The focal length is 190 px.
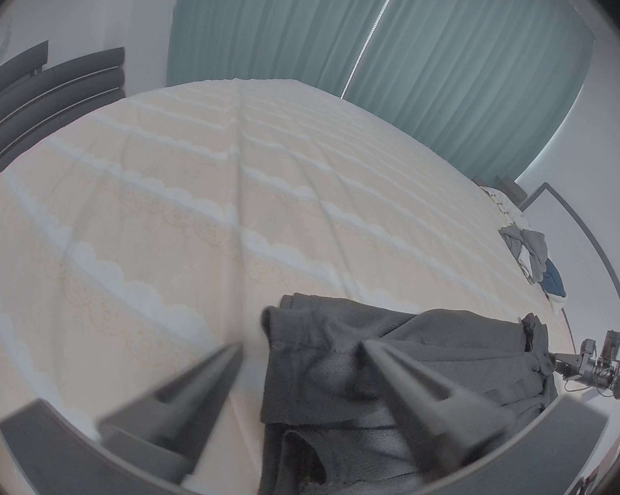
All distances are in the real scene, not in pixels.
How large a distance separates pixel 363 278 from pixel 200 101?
1.364ft

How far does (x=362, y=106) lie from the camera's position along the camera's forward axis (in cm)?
115.6

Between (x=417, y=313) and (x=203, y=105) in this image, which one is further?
(x=203, y=105)

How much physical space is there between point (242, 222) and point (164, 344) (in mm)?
95

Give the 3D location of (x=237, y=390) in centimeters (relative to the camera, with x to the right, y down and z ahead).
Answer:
(-3.4, 6.9, 7.4)

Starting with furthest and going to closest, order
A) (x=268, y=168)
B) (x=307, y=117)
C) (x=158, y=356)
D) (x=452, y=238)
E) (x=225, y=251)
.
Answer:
(x=307, y=117), (x=452, y=238), (x=268, y=168), (x=225, y=251), (x=158, y=356)

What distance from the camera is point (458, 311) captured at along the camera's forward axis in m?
0.157

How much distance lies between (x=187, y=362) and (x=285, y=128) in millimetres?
336

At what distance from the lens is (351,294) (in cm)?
13.4

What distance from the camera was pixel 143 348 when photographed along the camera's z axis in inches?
2.55

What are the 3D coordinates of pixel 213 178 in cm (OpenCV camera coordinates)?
(-8.8, -6.3, 15.5)

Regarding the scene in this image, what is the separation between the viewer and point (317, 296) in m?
0.120

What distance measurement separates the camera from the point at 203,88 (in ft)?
1.107

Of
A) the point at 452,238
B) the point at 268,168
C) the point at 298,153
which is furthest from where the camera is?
the point at 452,238

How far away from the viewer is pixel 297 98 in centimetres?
50.3

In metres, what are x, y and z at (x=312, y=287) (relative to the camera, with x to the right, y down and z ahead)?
(0.002, 0.027, 0.126)

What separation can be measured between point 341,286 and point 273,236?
62mm

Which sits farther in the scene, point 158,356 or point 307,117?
point 307,117

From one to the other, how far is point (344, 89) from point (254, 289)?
1544 mm

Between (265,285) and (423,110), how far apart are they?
5.351 ft

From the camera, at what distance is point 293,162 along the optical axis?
0.218 meters

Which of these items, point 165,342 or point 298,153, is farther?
point 298,153

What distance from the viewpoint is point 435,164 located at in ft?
2.218
